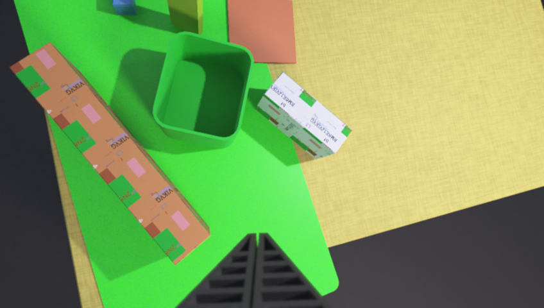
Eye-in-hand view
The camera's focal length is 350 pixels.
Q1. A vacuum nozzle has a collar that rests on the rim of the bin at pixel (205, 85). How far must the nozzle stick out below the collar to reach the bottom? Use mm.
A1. 69

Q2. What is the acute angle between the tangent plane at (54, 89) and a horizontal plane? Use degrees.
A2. 0

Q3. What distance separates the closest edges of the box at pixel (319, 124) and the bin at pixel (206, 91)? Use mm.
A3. 18

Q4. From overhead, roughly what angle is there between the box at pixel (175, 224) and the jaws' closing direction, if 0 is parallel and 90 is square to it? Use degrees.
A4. 52

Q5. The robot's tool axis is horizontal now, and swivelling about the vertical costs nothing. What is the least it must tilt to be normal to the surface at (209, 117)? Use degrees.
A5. 90

